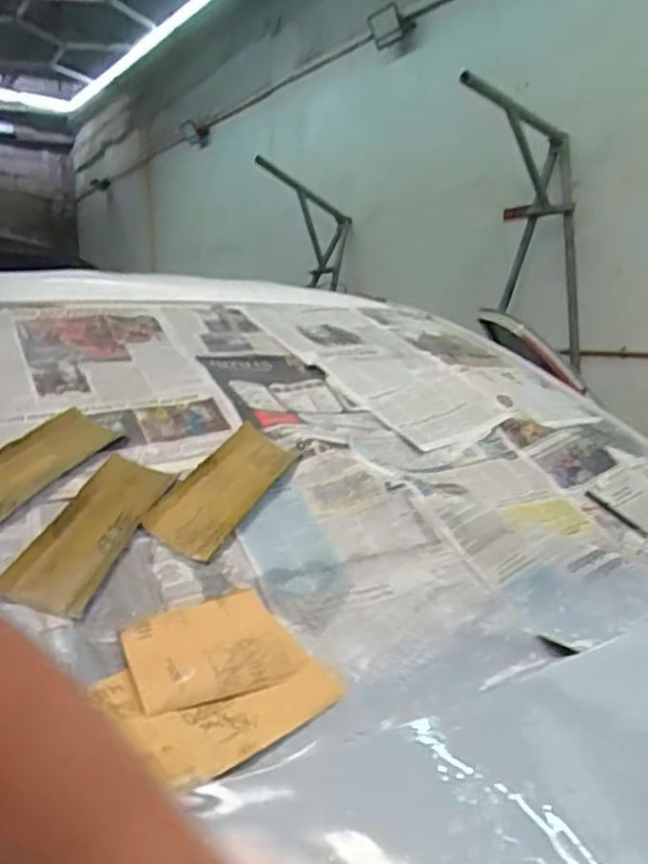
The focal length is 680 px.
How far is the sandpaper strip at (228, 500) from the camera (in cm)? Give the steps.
Endpoints: (265, 435), (169, 548)
Real size ≈ 18.4 cm
Size in pixels = √((265 - 169)² + (548 - 435)²) = 148 px
Distance = focal length × real size / size in pixels = 680 × 18.4 / 148 = 84.5 cm
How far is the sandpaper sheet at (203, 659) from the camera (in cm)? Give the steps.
Endpoints: (130, 677), (290, 634)
Real size ≈ 16.1 cm
Size in pixels = √((290 - 130)² + (677 - 634)²) = 166 px
Distance = focal length × real size / size in pixels = 680 × 16.1 / 166 = 66.0 cm
